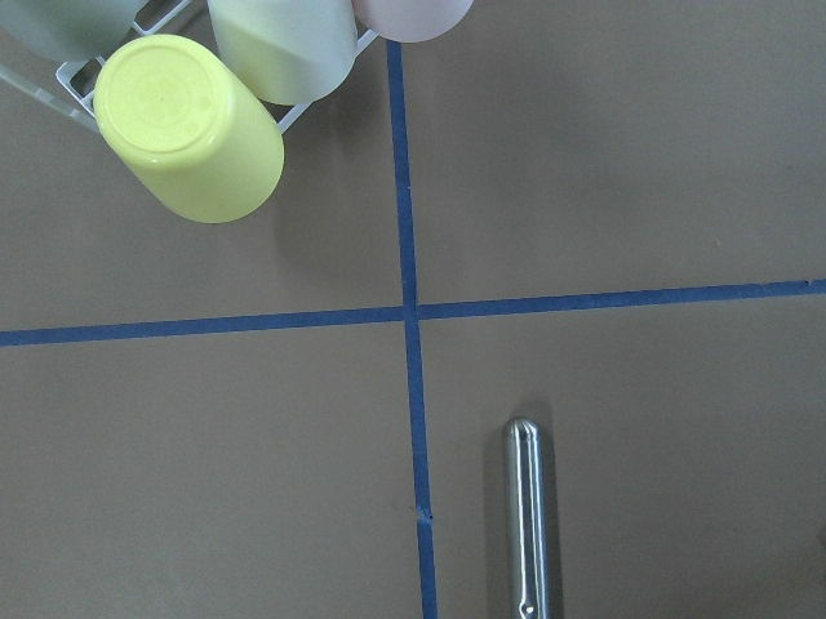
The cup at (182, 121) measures 60mm across.
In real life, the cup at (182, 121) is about 92mm long.
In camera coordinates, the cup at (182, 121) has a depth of 243mm.
